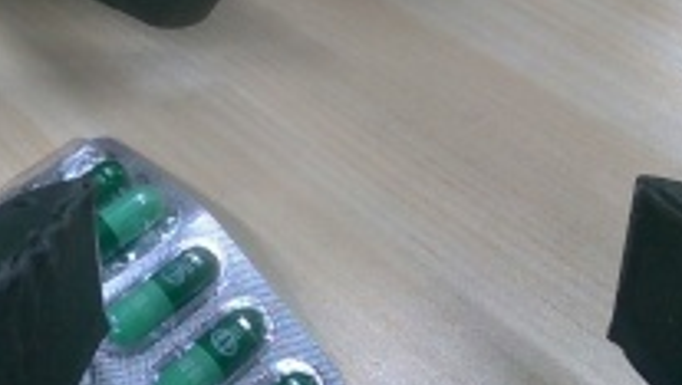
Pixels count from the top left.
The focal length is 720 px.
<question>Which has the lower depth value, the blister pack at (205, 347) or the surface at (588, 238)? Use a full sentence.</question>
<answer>The nearer to the camera, of the blister pack at (205, 347) and the surface at (588, 238), is the blister pack at (205, 347).</answer>
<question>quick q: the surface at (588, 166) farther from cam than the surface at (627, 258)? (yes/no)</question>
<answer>Yes.</answer>
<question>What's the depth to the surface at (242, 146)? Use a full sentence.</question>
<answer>From the look of it, the surface at (242, 146) is 15.2 centimeters from the camera.</answer>
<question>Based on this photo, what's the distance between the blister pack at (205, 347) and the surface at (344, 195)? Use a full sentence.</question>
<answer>The segment joining the blister pack at (205, 347) and the surface at (344, 195) has a length of 4.6 centimeters.</answer>
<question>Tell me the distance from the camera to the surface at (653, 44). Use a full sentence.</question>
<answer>The camera's distance to the surface at (653, 44) comes out to 16.8 centimeters.</answer>
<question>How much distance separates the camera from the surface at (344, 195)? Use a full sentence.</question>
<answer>The surface at (344, 195) is at a depth of 14.6 centimeters.</answer>
